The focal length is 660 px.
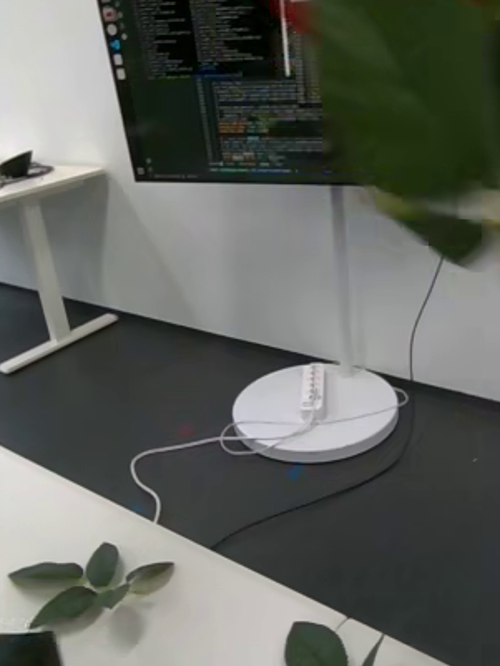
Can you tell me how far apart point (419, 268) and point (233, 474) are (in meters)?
0.844

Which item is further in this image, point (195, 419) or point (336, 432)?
point (195, 419)

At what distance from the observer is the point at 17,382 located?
2.603 meters

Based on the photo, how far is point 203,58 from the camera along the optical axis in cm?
173.9

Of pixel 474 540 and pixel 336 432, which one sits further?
pixel 336 432

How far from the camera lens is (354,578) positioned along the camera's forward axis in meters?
1.523

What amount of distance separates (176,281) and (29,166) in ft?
2.569

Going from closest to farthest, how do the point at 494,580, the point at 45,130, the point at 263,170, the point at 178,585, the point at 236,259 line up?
1. the point at 178,585
2. the point at 494,580
3. the point at 263,170
4. the point at 236,259
5. the point at 45,130

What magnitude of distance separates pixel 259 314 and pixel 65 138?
112.1 centimetres

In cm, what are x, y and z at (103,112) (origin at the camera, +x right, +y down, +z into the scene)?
(-56.4, -85.7, 255.2)

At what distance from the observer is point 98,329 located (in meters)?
2.982

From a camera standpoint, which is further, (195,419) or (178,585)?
(195,419)

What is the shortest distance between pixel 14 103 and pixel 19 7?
0.415m

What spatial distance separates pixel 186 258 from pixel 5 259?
4.424ft

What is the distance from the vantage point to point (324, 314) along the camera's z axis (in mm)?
2321

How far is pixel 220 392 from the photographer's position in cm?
235.2

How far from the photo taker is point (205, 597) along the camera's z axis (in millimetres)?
563

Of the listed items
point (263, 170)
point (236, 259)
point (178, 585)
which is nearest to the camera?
point (178, 585)

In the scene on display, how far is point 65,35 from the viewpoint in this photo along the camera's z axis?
248.5 centimetres

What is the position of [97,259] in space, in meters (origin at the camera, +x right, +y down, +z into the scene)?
(-0.691, -0.333, 3.009)

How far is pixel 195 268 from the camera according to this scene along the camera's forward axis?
263.4 centimetres

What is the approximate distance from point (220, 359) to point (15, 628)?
2024mm

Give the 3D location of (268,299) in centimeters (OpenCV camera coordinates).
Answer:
(7.1, -12.5, 245.7)
